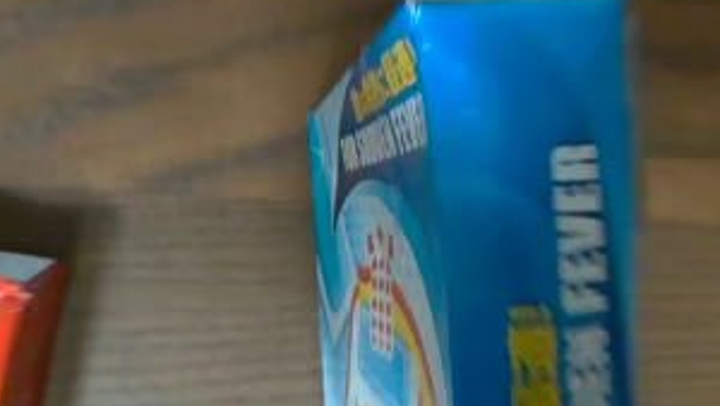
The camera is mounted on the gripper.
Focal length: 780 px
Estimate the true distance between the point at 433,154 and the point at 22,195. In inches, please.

5.1 inches

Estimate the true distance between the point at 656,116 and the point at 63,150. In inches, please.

5.6 inches

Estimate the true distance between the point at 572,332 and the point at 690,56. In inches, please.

5.3 inches

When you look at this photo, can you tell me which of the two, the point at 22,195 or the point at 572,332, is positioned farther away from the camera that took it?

the point at 22,195

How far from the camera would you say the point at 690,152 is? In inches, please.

7.7 inches

